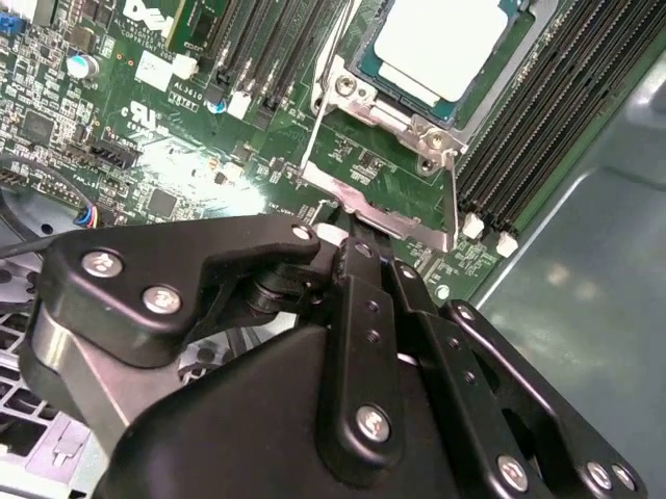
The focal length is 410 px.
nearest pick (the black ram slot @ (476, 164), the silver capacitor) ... The silver capacitor
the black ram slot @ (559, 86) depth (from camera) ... 17.6 centimetres
